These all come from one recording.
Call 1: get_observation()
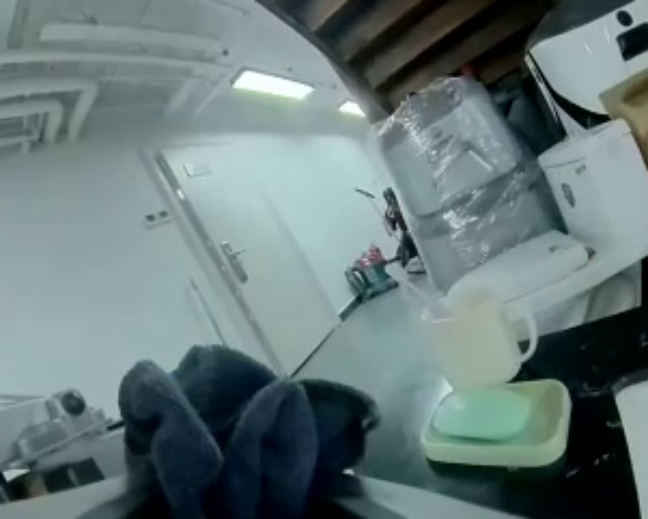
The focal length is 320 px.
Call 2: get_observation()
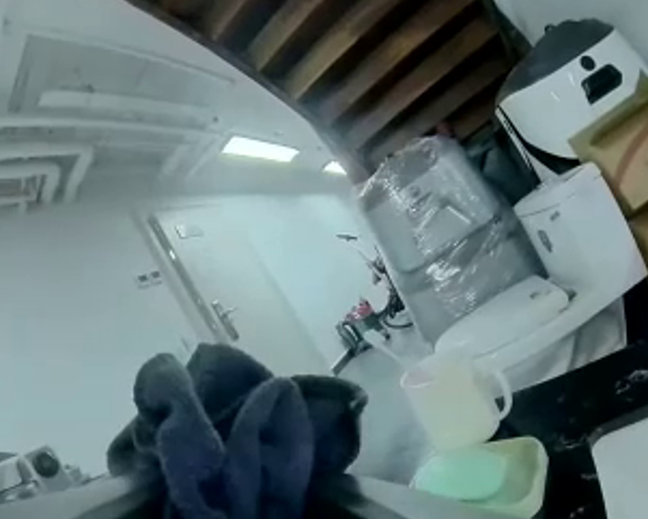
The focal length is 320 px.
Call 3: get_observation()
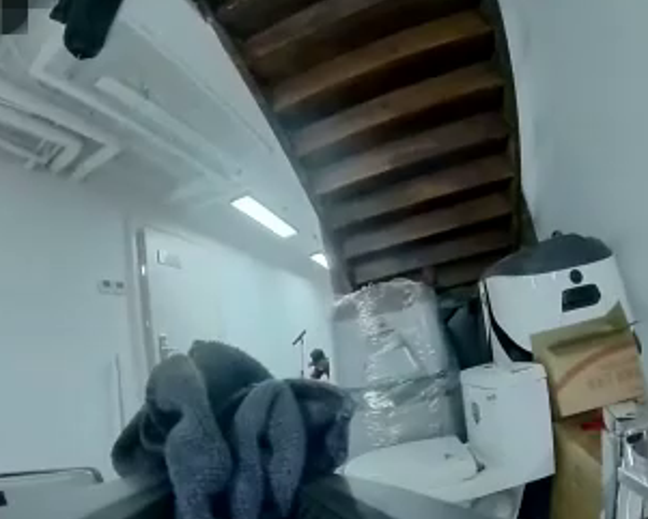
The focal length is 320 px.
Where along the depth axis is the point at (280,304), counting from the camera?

The point at (280,304) sits about 416 centimetres away.

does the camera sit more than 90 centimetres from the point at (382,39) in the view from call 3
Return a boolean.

true

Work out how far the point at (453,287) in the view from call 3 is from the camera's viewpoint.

I'd say 240 centimetres.

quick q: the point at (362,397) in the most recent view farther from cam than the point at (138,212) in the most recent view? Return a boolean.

false

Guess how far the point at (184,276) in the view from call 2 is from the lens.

222 centimetres.

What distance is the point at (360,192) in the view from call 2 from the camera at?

141 centimetres.

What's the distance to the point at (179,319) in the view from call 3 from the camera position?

The depth is 235 centimetres.

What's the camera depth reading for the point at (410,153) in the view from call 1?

129 centimetres.

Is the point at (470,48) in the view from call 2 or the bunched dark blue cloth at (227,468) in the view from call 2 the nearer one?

The bunched dark blue cloth at (227,468) in the view from call 2 is the nearer one.

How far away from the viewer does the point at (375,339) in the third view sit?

136 centimetres from the camera.

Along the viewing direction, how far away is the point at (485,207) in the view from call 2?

I'd say 123 centimetres.

